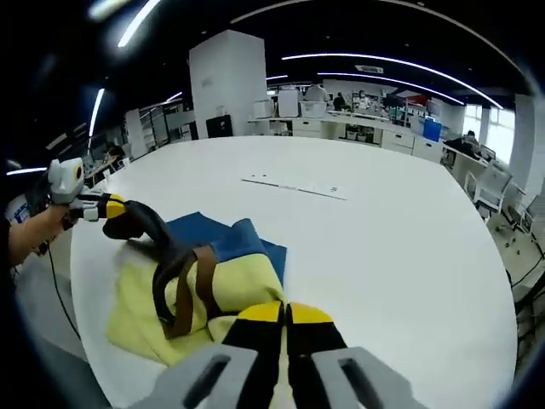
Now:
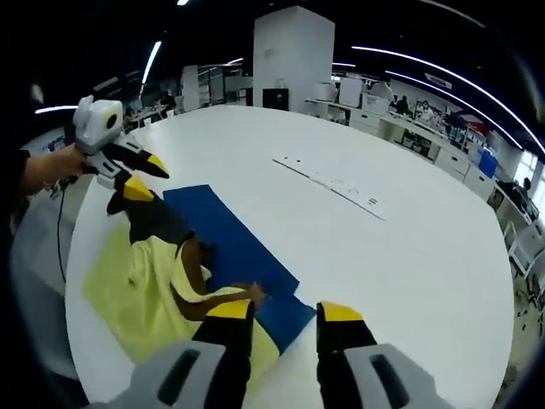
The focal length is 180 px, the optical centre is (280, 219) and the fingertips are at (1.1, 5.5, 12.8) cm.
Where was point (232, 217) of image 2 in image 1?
[233, 231]
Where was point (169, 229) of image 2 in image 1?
[181, 252]
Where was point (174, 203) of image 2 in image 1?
[176, 232]
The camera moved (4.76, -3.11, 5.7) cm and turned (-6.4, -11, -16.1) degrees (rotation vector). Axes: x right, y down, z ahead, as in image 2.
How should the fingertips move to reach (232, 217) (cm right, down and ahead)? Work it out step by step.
Same point in image 1: (233, 231)
Lens distortion: small
Without the rotation = (233, 231) rotated by (6.4, 11, 16.1) degrees = (269, 203)
Parallax in x = 269 − 232 = 37 px
Pixels from centre = 269 − 280 = -11 px
Depth = (focal length × move right − pixels from centre × move ahead) / parallax = (180 × 4.76 − (-11) × 5.7) / 37 = (856.8 − (-62.7)) / 37 = 919.5 / 37 = 24.9 cm
Right of the camera ≈ -6.9 cm
Down from the camera ≈ -0.2 cm
From the fingertips = (right, down, depth) − fingertips = (-6.9, -0.2, 24.9) − (1.1, 5.5, 12.8) = (-8.0, -5.7, 12.1) cm
Is that point where the fingertips would close? no
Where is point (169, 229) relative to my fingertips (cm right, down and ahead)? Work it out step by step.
Same point in image 1: (181, 252)
Lens distortion: large, but it has little effect on this depth
Without the rotation = (181, 252) rotated by (6.4, 11, 16.1) degrees = (220, 208)
Parallax in x = 220 − 169 = 51 px
Pixels from centre = 220 − 280 = -60 px
Depth = (focal length × move right − pixels from centre × move ahead) / parallax = (180 × 4.76 − (-60) × 5.7) / 51 = (856.8 − (-342)) / 51 = 1198.8 / 51 = 23.5 cm
Right of the camera ≈ -16.9 cm
Down from the camera ≈ 1.6 cm
From the fingertips = (right, down, depth) − fingertips = (-16.9, 1.6, 23.5) − (1.1, 5.5, 12.8) = (-18.0, -3.9, 10.7) cm
Is that point where the fingertips would close? no
